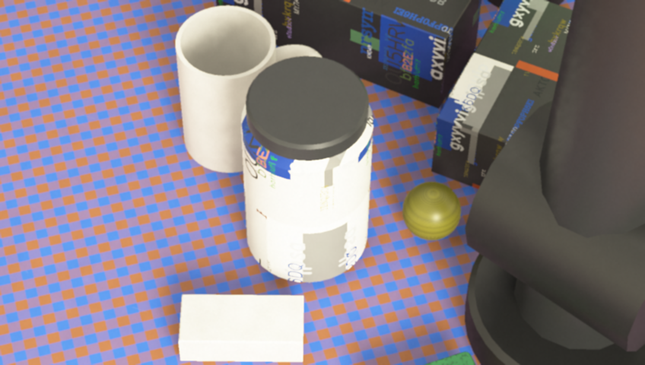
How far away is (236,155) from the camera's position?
1.101m

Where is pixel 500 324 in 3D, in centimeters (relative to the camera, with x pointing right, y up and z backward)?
(11.2, -9.0, -99.9)

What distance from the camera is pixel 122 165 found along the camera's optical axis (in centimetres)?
111.8

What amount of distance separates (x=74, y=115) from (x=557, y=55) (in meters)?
0.348

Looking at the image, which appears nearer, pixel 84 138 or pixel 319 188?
pixel 319 188

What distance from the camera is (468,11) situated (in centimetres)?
112.2

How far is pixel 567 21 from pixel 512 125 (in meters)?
0.107

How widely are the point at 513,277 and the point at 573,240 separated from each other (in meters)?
0.121

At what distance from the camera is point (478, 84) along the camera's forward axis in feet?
3.569

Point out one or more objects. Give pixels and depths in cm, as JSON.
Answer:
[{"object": "box", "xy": [241, 328], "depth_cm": 100.8}, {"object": "ball", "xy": [431, 211], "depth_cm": 105.2}]

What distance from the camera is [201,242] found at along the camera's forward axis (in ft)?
3.538

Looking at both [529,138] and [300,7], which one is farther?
[300,7]

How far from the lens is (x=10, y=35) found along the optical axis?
3.917ft

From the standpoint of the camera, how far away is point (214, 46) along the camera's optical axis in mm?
1103

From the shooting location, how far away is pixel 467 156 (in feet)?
3.563

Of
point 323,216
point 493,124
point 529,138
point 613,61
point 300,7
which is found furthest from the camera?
point 300,7

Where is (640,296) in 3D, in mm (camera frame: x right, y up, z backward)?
(178, -64, -887)

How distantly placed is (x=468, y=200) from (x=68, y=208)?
278 millimetres
